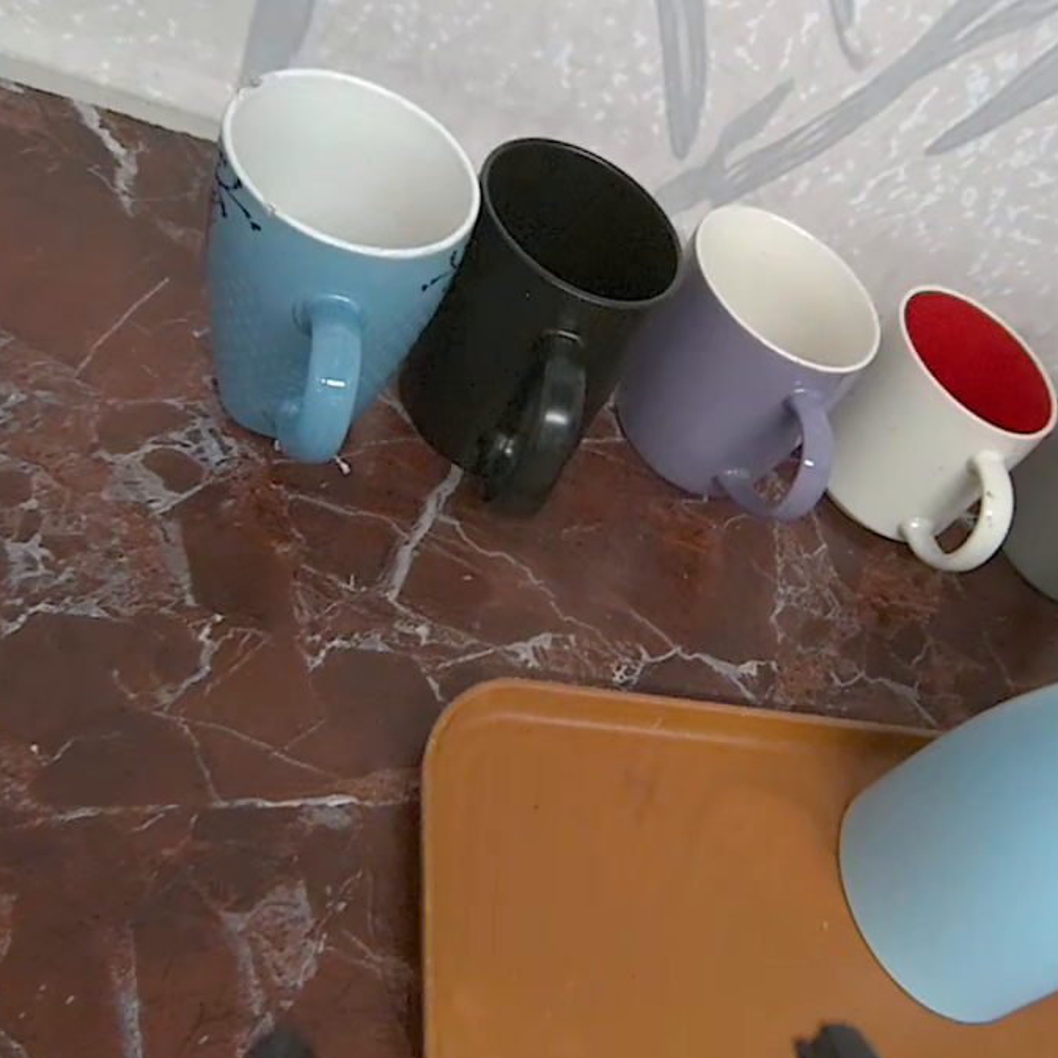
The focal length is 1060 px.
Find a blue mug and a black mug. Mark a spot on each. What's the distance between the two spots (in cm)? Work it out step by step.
Blue mug: pixel (349, 192), depth ≈ 37.9 cm
Black mug: pixel (549, 356), depth ≈ 35.8 cm
Gap in the image plane ≈ 9.1 cm
Depth gap = 37.9 - 35.8 = 2.1 cm
Distance = √(gap in the image plane² + depth gap²) = √(9.1² + 2.1²) = 9.3 cm
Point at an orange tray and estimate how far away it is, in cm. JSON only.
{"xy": [642, 951], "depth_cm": 33.0}
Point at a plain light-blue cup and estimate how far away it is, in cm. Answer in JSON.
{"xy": [1041, 833], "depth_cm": 31.4}
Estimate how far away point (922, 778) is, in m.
0.359
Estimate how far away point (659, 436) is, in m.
0.451
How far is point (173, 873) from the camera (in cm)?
29.1
